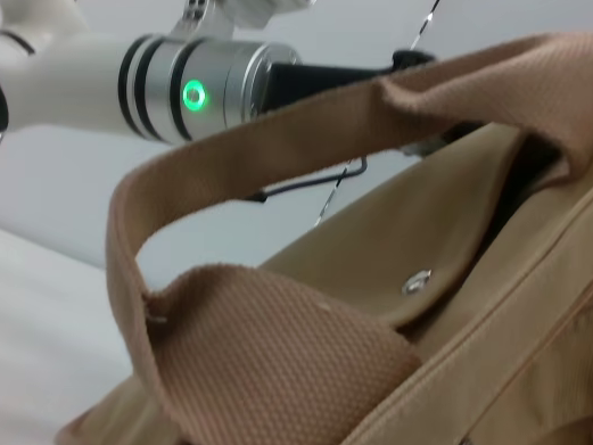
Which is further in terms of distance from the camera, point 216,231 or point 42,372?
point 216,231

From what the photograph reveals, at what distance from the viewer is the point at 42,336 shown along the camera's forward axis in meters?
0.584

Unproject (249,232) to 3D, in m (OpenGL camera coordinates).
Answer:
(-0.065, -0.014, -0.956)

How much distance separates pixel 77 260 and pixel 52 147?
0.459 ft

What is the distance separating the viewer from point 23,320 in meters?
0.590

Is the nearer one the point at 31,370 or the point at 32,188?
the point at 31,370

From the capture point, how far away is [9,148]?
0.783 meters

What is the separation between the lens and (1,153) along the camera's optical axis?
2.566 feet

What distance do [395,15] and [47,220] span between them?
52.8 centimetres

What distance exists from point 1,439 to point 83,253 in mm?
434

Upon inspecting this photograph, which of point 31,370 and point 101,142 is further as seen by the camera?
point 101,142

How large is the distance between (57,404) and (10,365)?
0.147ft

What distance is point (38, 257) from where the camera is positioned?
77.0 cm

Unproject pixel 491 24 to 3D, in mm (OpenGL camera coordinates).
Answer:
(259, 264, -918)

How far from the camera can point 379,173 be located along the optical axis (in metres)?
0.974

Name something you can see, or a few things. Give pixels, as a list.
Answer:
- bag [499, 336]
- snap [416, 283]
- handle [272, 381]

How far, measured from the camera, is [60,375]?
0.545m

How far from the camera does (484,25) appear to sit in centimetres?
92.5
